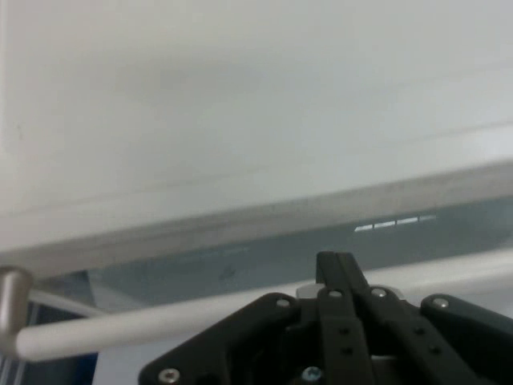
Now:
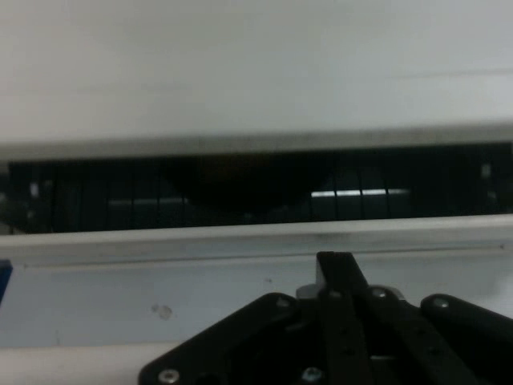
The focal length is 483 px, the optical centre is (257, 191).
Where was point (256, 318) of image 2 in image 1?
on the gripper
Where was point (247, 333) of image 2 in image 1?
on the gripper
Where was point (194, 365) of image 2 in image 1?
on the gripper
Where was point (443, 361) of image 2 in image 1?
on the gripper
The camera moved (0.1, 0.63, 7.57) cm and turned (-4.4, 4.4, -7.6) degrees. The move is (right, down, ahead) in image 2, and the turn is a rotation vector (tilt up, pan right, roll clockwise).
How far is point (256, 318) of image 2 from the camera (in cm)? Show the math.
Same point in image 1: it moves with the camera, so can't triangulate
Depth ≈ 12.4 cm
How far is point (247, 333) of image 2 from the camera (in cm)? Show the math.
Same point in image 1: it moves with the camera, so can't triangulate
Depth ≈ 11.8 cm
